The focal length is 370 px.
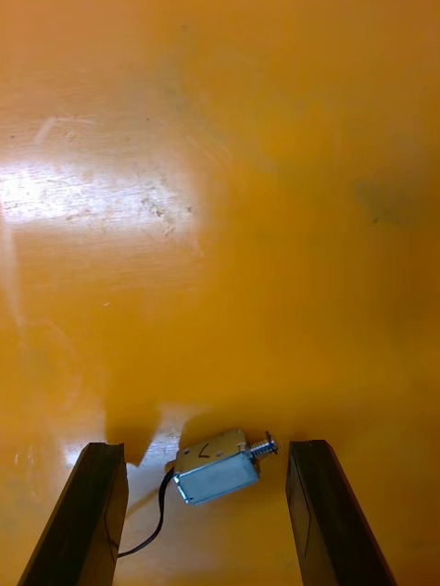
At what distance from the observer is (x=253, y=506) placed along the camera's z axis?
11.3cm

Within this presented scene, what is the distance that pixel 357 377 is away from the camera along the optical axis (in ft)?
0.331

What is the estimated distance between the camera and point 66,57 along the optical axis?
81mm

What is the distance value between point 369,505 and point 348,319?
6.1 cm

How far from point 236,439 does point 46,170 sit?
8.5 cm

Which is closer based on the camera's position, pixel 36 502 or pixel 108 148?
pixel 108 148

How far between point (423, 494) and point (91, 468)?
0.318ft

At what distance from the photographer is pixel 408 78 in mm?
81

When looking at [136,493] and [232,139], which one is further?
[136,493]

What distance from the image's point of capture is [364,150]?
0.280 ft

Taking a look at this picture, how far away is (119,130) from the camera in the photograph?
0.084m

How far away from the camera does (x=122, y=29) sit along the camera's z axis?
3.11 inches

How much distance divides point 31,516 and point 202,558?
0.057 m

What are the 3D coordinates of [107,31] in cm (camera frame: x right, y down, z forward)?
(-2.5, -5.9, 7.9)

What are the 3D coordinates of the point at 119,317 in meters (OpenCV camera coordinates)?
(-0.027, 0.007, 0.097)

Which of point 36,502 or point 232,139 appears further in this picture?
point 36,502

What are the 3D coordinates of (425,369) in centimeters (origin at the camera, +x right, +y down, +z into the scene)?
(5.6, 2.1, 10.0)

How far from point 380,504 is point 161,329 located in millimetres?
86

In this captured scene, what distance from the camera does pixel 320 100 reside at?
0.083 meters

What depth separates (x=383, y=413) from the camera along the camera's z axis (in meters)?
0.104

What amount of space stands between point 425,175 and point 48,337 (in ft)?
0.344
